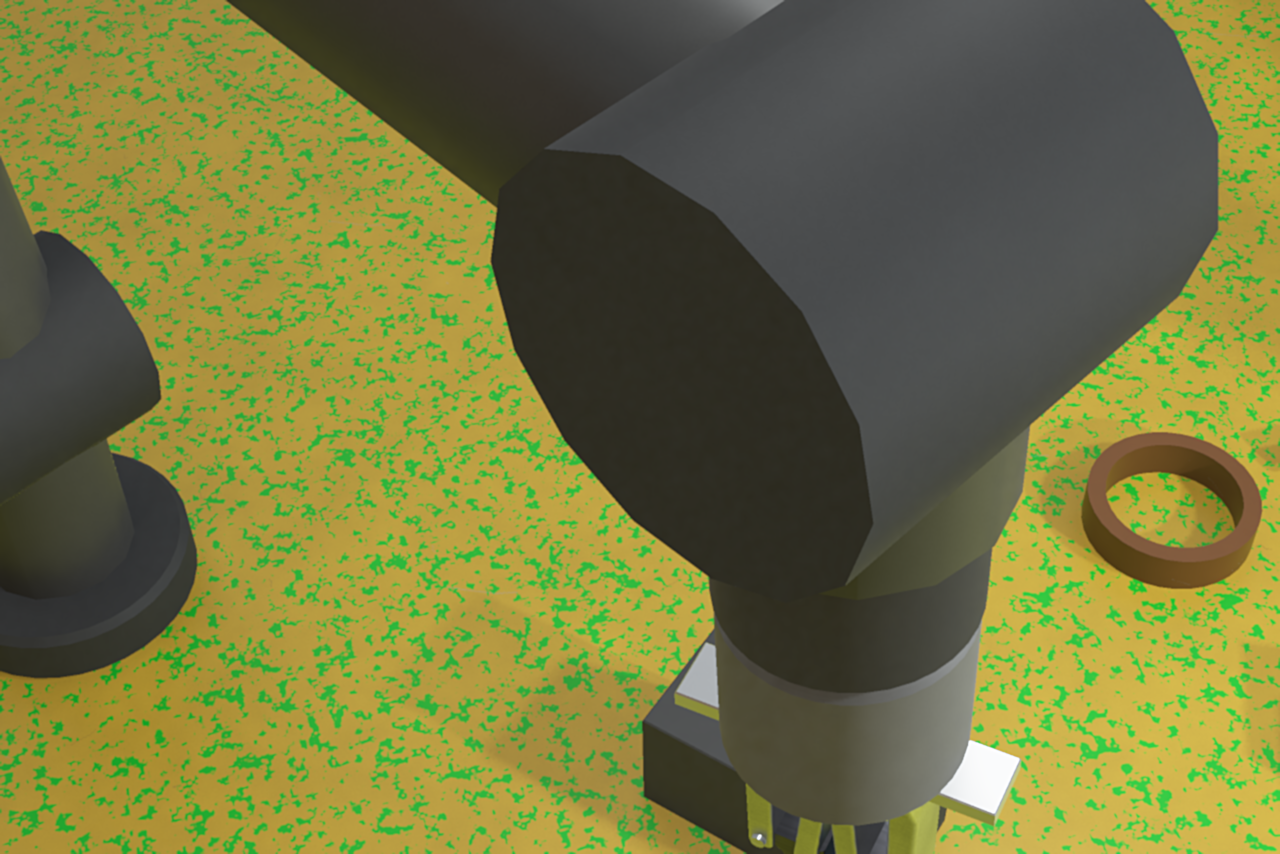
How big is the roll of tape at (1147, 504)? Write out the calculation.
True size ~ 9.4 cm
Edges: (1086, 489), (1256, 532)
Size in the image = sqrt((1256 - 1086)**2 + (532 - 489)**2) = 175 px
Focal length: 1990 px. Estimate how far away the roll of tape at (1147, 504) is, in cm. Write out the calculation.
Distance = focal length * true size / size in the image = 1990 * 9.4 / 175 = 106.9 cm
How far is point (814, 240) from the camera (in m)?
0.360
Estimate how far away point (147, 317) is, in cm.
125.3
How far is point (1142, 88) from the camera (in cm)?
40.2
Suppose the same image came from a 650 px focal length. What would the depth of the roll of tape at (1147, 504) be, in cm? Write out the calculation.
Distance = focal length * true size / size in the image = 650 * 9.4 / 175 = 34.9 cm
